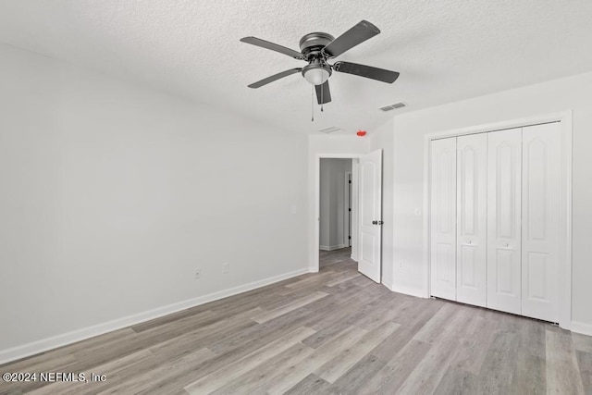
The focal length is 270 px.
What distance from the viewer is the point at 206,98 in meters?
3.33

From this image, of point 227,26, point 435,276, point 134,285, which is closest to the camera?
point 227,26

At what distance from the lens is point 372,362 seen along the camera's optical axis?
87.7 inches

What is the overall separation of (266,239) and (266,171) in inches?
42.6

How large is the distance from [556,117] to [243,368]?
3.90 meters

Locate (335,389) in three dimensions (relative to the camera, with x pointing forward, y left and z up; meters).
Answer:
(1.90, -0.28, -1.36)

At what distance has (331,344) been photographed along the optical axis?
2.50 meters

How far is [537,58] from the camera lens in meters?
2.38

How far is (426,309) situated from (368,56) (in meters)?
2.94

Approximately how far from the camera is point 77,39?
215 centimetres

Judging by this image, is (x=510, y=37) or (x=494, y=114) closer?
(x=510, y=37)

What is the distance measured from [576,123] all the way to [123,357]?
4.83 m

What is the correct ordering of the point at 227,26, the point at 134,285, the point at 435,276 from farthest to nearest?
1. the point at 435,276
2. the point at 134,285
3. the point at 227,26

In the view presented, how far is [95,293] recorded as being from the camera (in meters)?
2.66

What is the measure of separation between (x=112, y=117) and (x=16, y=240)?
138cm

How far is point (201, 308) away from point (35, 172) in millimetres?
2169

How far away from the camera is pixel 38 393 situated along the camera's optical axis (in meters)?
1.88

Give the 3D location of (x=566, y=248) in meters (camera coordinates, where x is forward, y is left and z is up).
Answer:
(2.77, -2.79, -0.52)

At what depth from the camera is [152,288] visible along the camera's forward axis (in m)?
3.05

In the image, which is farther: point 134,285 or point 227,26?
point 134,285

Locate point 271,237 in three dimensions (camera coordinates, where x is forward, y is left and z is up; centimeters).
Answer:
(438, 40, -65)

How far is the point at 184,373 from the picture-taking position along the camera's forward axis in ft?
6.87

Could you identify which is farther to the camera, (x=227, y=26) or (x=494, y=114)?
(x=494, y=114)
